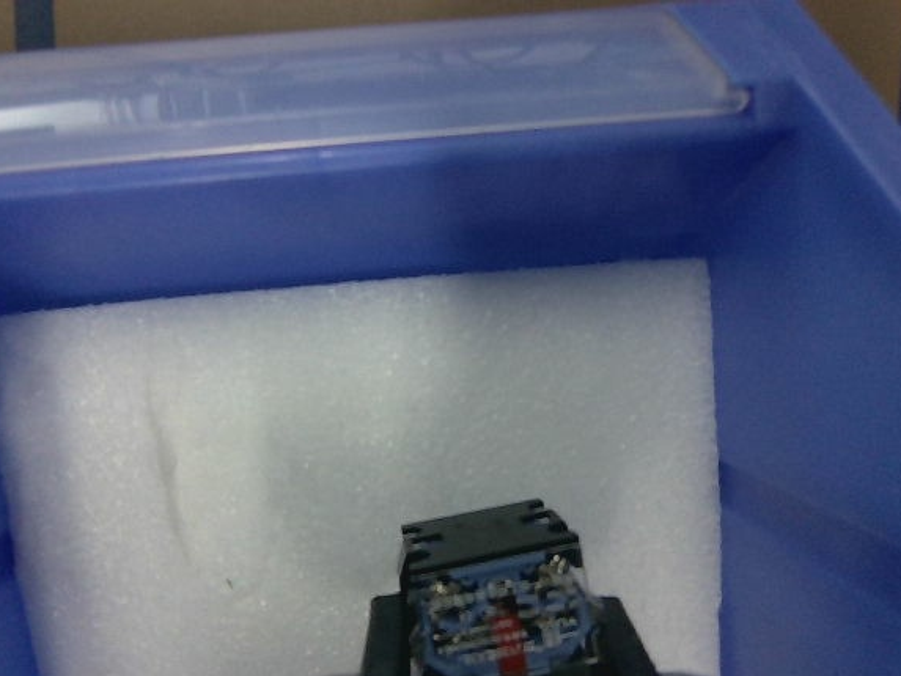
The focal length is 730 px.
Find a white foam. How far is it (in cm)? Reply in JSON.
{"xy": [219, 459], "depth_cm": 19.0}
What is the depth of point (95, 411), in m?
0.187
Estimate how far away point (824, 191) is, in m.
0.137
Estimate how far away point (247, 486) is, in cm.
19.2
